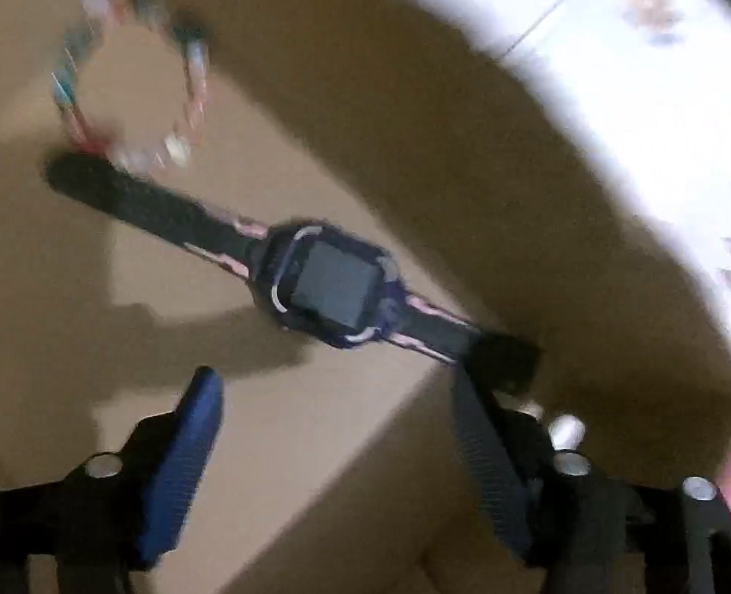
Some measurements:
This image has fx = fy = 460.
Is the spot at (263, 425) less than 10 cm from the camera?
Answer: no
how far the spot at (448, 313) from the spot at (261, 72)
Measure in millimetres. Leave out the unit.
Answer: 132
